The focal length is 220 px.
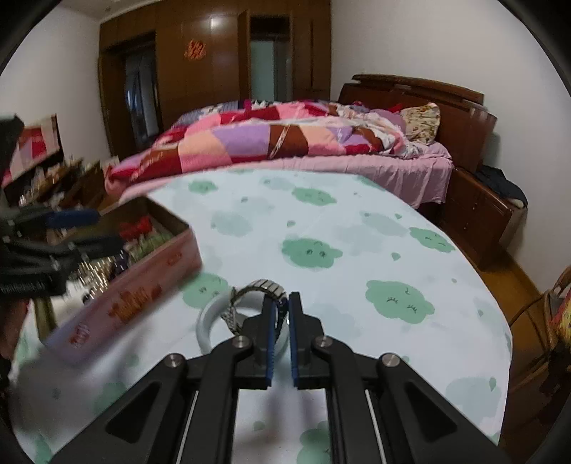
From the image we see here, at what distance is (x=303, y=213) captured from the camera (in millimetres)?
291

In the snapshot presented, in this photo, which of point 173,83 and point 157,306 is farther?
point 173,83

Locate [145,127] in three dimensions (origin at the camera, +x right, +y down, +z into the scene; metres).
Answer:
(-2.741, -2.402, 3.424)

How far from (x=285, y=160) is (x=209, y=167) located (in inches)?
12.65

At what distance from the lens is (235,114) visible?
1.041 m

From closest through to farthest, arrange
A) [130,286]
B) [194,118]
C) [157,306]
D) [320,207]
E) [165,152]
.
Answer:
[130,286] → [157,306] → [320,207] → [165,152] → [194,118]

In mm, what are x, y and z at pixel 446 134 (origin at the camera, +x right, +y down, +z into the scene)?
(1214, -791, 1087)

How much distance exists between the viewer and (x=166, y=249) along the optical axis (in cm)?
18.0

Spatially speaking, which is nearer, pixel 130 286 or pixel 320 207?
pixel 130 286

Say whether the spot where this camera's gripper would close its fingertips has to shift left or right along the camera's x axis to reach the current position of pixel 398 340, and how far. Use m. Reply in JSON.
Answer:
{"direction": "right", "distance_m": 0.098}

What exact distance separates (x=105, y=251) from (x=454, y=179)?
163.1 centimetres

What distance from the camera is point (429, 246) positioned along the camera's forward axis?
228 mm

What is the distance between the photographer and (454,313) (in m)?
0.153

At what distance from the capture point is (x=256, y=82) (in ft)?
10.202

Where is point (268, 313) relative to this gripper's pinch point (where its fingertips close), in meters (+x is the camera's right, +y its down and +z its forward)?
(-0.006, -0.004, -0.032)

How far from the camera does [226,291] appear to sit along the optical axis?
18.7cm

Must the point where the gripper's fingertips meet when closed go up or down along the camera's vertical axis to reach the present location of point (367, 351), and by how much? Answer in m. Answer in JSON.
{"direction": "down", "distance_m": 0.048}

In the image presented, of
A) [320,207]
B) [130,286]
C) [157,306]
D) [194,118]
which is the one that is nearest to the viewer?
[130,286]

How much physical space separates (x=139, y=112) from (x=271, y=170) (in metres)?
4.556

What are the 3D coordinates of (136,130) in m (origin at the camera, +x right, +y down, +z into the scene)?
(-2.698, -2.151, 3.073)

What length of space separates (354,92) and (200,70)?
6.961 feet

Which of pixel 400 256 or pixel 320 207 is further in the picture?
pixel 320 207

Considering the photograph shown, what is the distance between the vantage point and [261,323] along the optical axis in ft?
0.298

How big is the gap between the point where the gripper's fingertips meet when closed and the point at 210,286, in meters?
0.101

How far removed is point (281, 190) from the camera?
1.119 feet

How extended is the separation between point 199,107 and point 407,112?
2.705 meters

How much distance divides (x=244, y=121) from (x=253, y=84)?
306.1 cm
